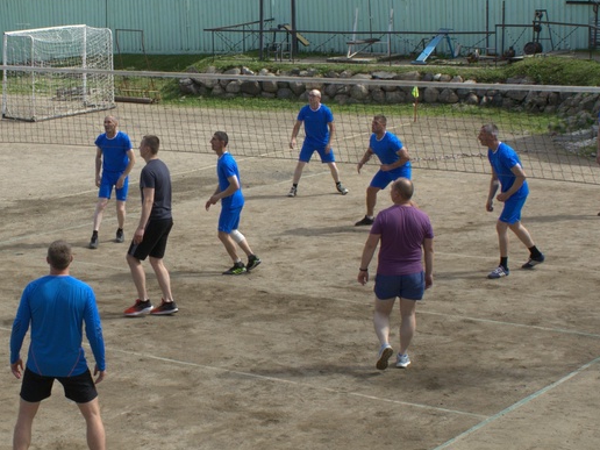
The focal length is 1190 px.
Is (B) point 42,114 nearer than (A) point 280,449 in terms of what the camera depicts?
No

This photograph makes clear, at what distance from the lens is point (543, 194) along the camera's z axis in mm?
20656

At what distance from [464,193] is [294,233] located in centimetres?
425

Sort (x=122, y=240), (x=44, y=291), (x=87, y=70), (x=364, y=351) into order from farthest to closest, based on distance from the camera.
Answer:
(x=87, y=70)
(x=122, y=240)
(x=364, y=351)
(x=44, y=291)

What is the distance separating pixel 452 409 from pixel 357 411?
32.6 inches

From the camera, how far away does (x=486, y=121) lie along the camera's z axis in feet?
99.7

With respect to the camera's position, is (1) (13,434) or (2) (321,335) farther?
(2) (321,335)

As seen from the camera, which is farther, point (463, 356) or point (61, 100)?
point (61, 100)

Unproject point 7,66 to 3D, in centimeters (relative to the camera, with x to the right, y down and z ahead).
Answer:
(-716, -390, 2858)

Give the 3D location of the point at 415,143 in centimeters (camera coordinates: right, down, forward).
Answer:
(252, -181, 2702)

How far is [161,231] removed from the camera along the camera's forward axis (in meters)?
13.4

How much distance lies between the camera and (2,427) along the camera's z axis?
999 cm

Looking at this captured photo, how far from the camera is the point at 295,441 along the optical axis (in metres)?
9.93

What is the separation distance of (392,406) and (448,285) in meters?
4.31

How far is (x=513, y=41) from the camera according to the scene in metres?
38.7

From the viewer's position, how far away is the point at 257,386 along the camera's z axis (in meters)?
11.2

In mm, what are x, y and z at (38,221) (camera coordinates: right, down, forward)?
(-4098, -53, 18426)

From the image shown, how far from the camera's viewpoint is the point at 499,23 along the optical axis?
38.5m

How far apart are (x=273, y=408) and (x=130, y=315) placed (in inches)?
127

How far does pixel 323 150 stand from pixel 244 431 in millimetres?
10153

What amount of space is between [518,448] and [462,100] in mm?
23411

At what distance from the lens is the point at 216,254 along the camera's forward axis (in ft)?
53.9

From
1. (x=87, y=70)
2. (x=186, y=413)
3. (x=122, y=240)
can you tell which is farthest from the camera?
(x=87, y=70)
